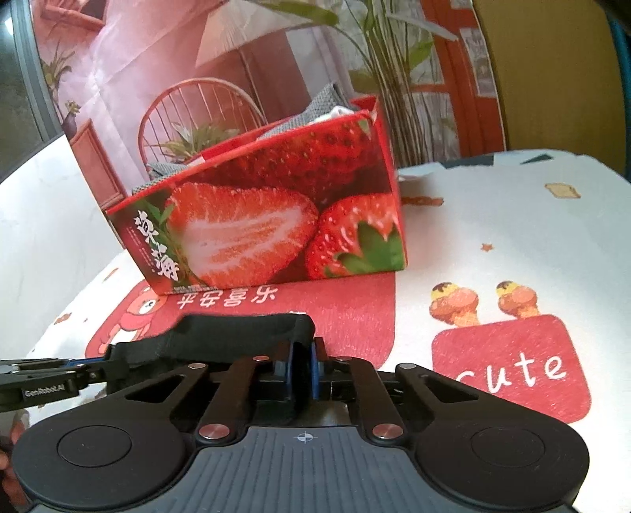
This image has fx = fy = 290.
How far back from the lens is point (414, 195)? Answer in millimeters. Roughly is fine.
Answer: 336
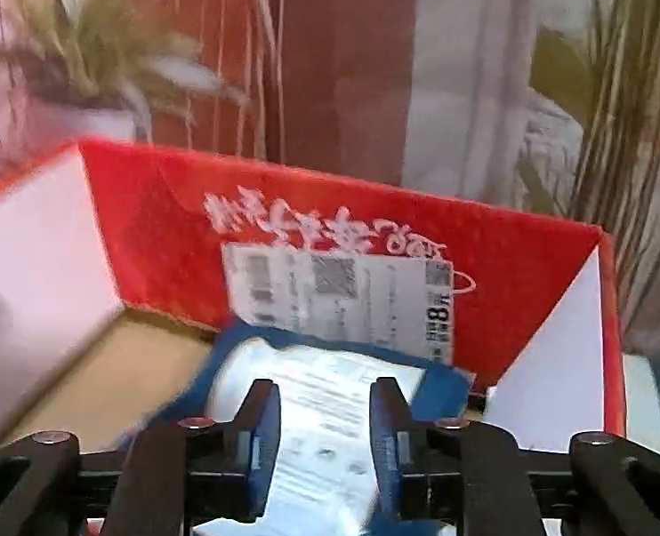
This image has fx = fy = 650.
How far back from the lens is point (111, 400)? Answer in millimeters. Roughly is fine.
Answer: 360
